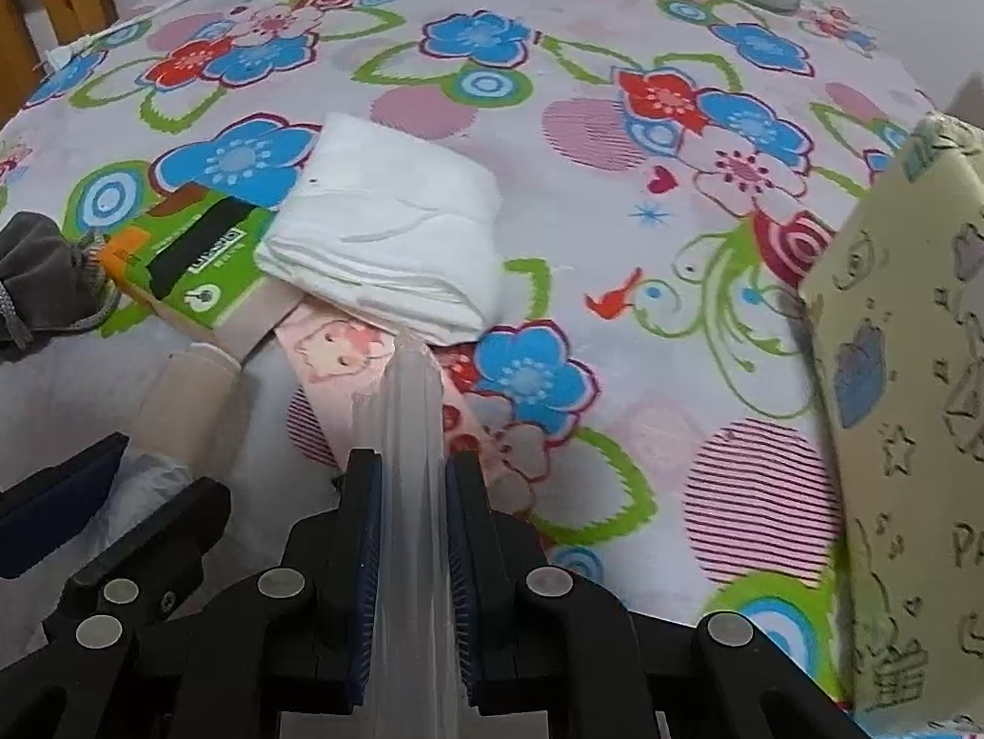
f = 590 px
- Can I get the width of the white cloth seen at (385,226)?
- 7.0 cm
- Report the depth value at the white cloth seen at (385,226).
- 17.3 cm
